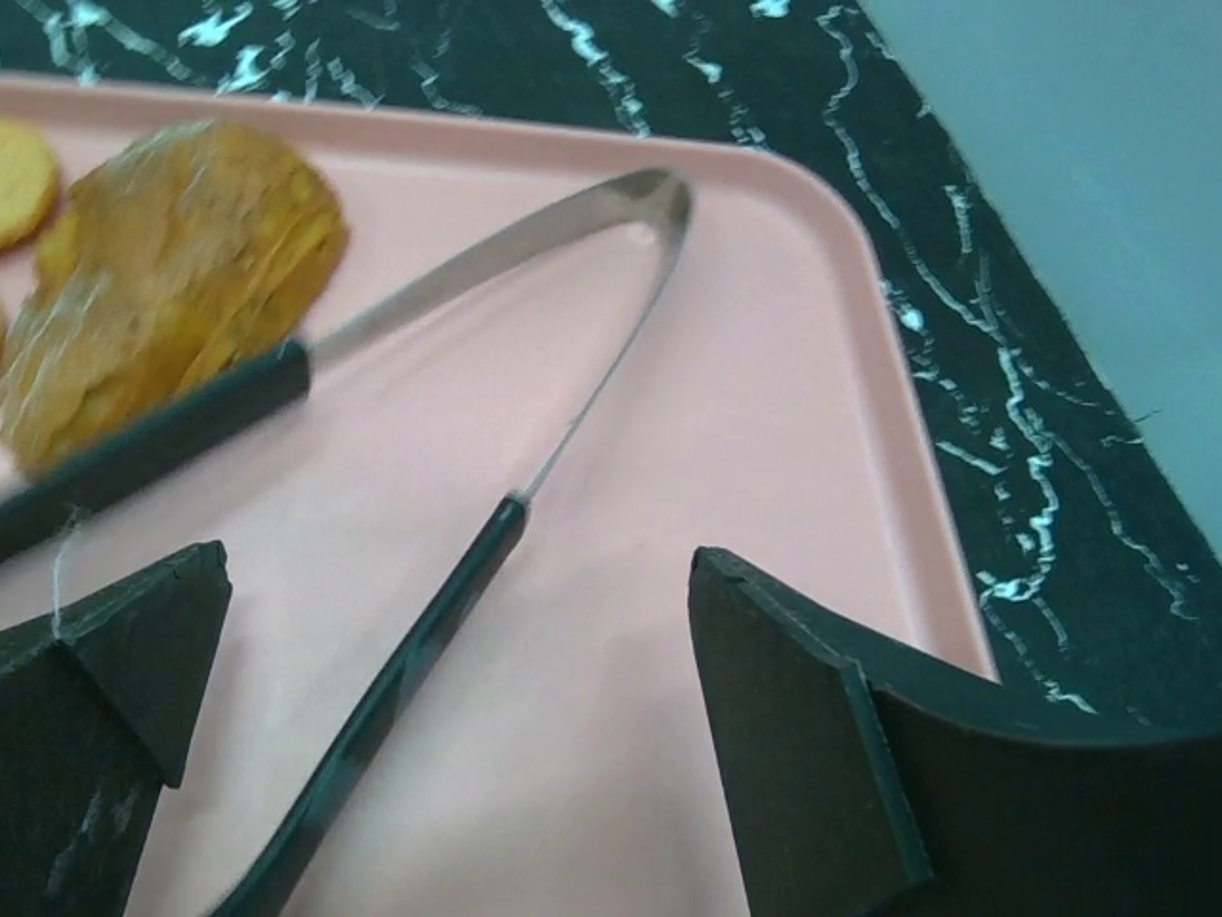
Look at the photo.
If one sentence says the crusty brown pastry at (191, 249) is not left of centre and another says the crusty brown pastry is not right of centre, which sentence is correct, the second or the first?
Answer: The second.
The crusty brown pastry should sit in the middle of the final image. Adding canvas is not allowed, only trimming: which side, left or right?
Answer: Right.
